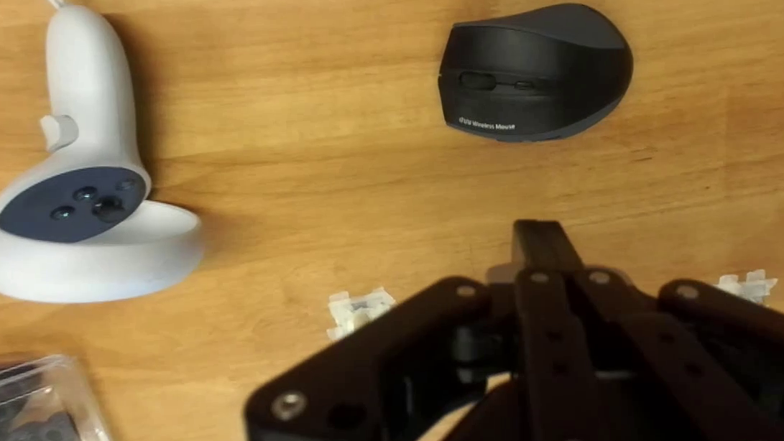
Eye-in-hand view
(1) Which way should the mouse be pushed to move it toward the middle of the photo, left or right?
Solution: left
(2) If the photo were rotated 180 degrees, would the white VR-type controller be to the left or right of the mouse?
Solution: right
(3) If I pad the canvas so the white VR-type controller ends up centred, which side needs the extra padding, right or left?
Solution: left
